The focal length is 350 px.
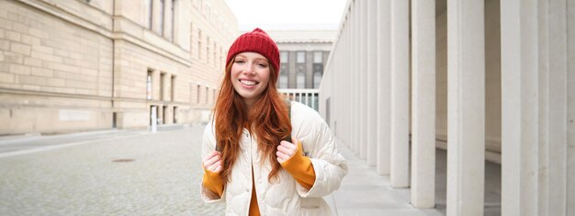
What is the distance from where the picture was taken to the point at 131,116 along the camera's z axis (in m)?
22.6

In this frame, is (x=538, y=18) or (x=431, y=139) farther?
(x=431, y=139)

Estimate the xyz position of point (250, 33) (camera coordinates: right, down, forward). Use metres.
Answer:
(-0.20, -0.40, 1.87)

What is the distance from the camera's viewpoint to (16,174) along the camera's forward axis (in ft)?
22.0

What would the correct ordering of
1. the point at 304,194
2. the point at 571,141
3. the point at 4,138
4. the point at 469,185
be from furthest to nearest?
the point at 4,138 → the point at 469,185 → the point at 571,141 → the point at 304,194

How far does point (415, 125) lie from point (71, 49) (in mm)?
18440

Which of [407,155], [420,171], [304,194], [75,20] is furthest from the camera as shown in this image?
[75,20]

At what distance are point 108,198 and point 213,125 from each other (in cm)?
388

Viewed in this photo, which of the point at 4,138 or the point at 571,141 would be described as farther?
the point at 4,138

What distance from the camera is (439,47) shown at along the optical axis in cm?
1192

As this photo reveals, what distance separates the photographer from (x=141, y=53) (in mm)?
24203

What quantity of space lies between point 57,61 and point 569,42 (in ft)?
63.0

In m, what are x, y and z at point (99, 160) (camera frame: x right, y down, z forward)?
(-4.70, 1.31, 8.77)

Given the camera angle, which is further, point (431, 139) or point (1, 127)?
point (1, 127)

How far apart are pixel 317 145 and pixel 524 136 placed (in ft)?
5.70

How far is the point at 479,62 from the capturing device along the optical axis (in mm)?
3367

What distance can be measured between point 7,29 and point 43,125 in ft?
13.9

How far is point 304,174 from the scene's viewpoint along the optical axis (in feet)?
5.49

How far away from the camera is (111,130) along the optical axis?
67.5 ft

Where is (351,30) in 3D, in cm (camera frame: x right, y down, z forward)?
(196, -237, 1077)

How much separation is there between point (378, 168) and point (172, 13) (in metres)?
29.2

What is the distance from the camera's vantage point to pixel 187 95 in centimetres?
3450

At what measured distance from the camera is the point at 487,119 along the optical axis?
9.12 meters
